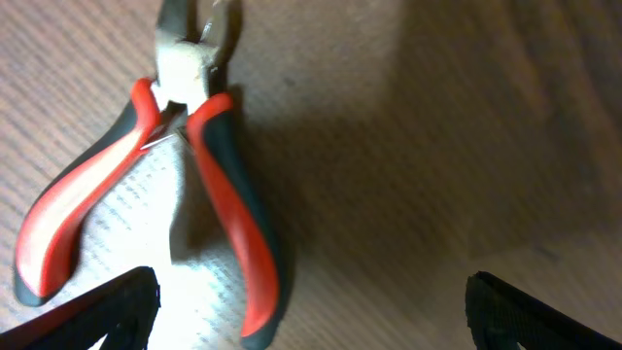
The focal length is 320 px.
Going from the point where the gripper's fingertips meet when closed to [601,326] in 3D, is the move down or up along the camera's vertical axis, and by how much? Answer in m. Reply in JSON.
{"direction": "down", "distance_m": 0.021}

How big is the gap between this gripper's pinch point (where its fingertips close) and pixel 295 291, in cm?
1.7

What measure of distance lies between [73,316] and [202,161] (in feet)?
0.141

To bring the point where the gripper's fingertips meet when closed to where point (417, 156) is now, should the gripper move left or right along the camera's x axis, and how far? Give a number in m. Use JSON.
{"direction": "right", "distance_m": 0.033}

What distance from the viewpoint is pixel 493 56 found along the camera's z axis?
8.9cm

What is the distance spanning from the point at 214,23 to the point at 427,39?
0.192 ft

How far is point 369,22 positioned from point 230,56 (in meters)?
0.040

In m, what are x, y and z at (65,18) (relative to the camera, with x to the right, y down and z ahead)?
(-0.068, -0.043, 0.085)

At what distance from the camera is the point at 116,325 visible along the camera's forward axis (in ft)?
0.252

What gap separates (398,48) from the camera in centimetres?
8.8

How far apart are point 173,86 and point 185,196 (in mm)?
35

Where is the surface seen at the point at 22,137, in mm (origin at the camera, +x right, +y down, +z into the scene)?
(-88, -12, 94)

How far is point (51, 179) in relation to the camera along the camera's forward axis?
0.321ft

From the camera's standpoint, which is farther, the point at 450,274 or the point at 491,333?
the point at 450,274

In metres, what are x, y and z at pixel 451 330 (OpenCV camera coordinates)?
(0.051, 0.057, 0.115)

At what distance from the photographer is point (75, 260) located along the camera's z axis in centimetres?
10.6

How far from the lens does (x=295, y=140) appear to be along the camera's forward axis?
0.313 ft

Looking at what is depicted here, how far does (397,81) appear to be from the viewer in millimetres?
91

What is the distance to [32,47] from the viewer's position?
3.44 inches

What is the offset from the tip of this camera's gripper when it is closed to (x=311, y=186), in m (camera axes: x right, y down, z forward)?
(0.000, -0.031, 0.004)

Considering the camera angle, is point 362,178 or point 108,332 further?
point 362,178

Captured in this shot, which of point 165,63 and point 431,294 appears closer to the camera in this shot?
point 165,63

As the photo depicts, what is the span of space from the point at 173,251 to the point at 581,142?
0.441 feet

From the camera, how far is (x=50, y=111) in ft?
0.302
